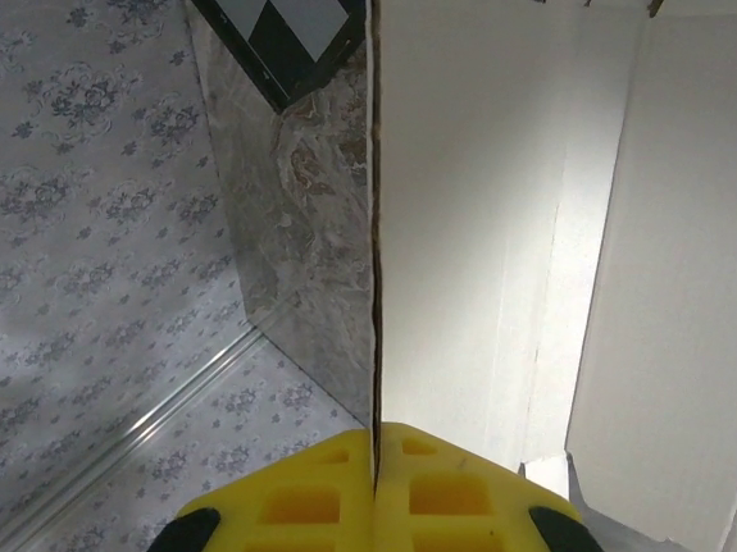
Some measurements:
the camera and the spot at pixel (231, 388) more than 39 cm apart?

yes

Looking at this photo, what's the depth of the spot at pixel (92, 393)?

59.9 cm

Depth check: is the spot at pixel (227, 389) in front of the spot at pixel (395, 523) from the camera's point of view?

no

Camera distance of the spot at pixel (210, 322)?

71.2 cm

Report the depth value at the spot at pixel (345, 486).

7.1 cm

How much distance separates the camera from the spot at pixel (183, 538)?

5.9 cm

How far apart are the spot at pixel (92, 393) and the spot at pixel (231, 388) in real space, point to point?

21.5 cm

